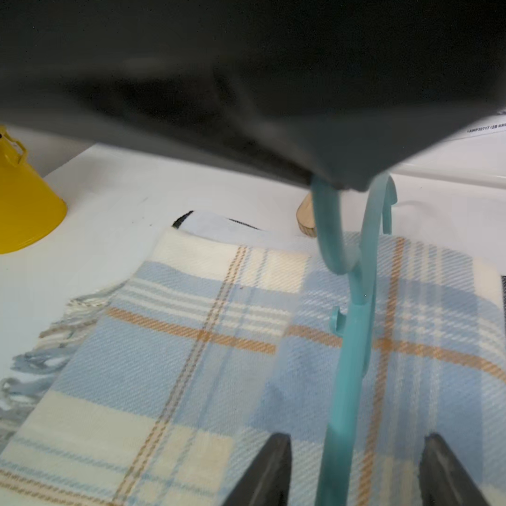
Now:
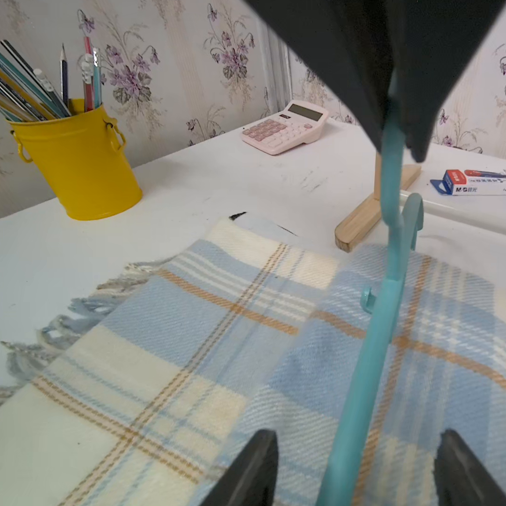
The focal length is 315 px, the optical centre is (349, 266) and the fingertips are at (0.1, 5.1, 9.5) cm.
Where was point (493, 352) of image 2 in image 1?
[479, 337]
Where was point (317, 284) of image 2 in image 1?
[287, 287]
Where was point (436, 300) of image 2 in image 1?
[415, 288]
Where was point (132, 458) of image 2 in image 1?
out of view
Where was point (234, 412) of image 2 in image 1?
[223, 457]
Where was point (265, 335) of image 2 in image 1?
[241, 361]
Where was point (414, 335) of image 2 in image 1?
[396, 334]
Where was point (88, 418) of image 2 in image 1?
[63, 502]
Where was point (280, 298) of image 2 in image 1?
[250, 312]
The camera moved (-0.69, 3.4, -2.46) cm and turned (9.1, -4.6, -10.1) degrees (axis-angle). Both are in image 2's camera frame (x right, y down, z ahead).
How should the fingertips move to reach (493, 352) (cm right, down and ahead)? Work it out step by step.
In image 1: (479, 337)
Lens distortion: small
Corrected for the turn = (479, 337) rotated by (-9.1, 4.6, 10.1) degrees = (497, 422)
Parallax in y = 422 - 352 = 70 px
Pixels from centre = 422 - 266 = 156 px
Depth = (focal length · move down - pixels from centre · move ahead) / parallax = (315 · 3.4 - 156 · (-2.46)) / 70 = (1071 - (-383.76)) / 70 = 1454.76 / 70 = 20.8 cm
Right of the camera ≈ 9.4 cm
Down from the camera ≈ 5.2 cm
Offset = (right, down, depth) - fingertips = (9.4, 5.2, 20.8) - (0.1, 5.1, 9.5) = (9.3, 0.1, 11.3) cm
Would closing now pinch that exact spot? no
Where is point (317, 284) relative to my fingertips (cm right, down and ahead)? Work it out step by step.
In image 1: (287, 287)
Lens distortion: small
Corrected for the turn = (287, 287) rotated by (-9.1, 4.6, 10.1) degrees = (305, 328)
Parallax in y = 328 - 284 = 44 px
Pixels from centre = 328 - 266 = 62 px
Depth = (focal length · move down - pixels from centre · move ahead) / parallax = (315 · 3.4 - 62 · (-2.46)) / 44 = (1071 - (-152.52)) / 44 = 1223.52 / 44 = 27.8 cm
Right of the camera ≈ -2.9 cm
Down from the camera ≈ 1.4 cm
Offset = (right, down, depth) - fingertips = (-2.9, 1.4, 27.8) - (0.1, 5.1, 9.5) = (-3.0, -3.7, 18.3) cm
Would closing now pinch that exact spot? no
